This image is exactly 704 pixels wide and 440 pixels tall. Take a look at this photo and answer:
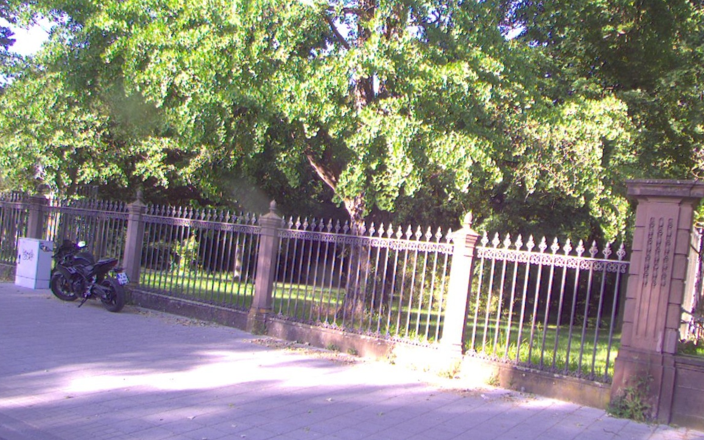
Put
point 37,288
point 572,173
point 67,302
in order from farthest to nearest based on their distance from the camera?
point 37,288 → point 67,302 → point 572,173

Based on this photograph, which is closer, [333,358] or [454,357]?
[454,357]

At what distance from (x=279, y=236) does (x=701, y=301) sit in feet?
31.8

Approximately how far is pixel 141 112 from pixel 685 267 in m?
10.4

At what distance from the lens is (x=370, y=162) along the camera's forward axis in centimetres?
995

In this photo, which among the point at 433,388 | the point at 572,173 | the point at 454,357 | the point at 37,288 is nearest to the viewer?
the point at 433,388

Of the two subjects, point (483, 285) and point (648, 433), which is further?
point (483, 285)

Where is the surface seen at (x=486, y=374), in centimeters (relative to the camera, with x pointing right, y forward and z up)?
(183, 788, -200)

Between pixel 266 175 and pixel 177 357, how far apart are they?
899 inches

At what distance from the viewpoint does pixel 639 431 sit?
20.0ft

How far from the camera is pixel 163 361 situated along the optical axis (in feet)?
25.3

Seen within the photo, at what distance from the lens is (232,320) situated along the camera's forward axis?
10703 mm

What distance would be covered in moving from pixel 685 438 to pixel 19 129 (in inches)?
670

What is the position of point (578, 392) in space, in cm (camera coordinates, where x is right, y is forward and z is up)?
(283, 715, -207)

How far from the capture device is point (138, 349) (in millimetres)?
8329

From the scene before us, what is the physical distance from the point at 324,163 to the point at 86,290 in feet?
17.5

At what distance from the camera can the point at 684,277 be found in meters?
6.62

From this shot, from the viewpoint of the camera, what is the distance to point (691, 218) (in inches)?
261

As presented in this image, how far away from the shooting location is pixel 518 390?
7560 millimetres

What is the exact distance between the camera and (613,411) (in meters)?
6.67

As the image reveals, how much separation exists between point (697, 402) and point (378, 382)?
12.3 ft

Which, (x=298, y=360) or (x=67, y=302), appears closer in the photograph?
(x=298, y=360)

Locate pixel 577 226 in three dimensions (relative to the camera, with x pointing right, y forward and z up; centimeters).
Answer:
(849, 2217, -23)
